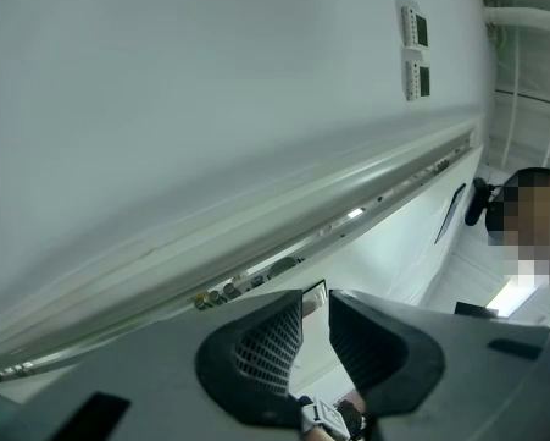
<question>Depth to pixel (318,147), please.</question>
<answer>0.227 metres</answer>
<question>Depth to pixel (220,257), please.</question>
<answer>0.235 metres</answer>
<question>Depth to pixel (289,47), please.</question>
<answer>0.157 metres</answer>
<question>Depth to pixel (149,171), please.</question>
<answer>0.173 metres</answer>
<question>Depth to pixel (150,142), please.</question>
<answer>0.162 metres</answer>
